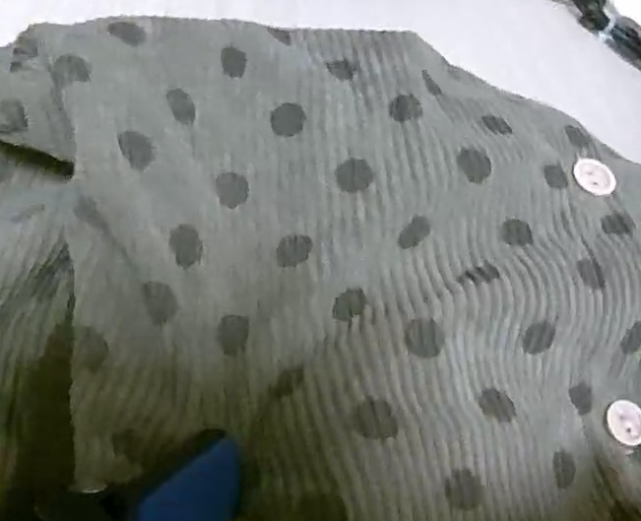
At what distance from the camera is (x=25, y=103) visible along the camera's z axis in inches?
6.37

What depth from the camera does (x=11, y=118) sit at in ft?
0.529

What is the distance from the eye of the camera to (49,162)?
0.168m

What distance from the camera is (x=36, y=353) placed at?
138mm

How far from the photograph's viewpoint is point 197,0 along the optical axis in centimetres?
26.9

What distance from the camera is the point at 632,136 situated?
393 mm

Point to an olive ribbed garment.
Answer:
(281, 293)

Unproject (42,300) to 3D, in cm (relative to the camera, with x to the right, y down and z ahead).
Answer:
(-5.7, 0.8, 14.4)

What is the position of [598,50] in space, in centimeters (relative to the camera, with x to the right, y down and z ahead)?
(18.0, -14.1, 45.1)

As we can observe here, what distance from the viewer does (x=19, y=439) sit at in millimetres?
128

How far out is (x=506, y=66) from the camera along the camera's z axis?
0.359 metres

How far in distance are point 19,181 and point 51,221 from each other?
18mm
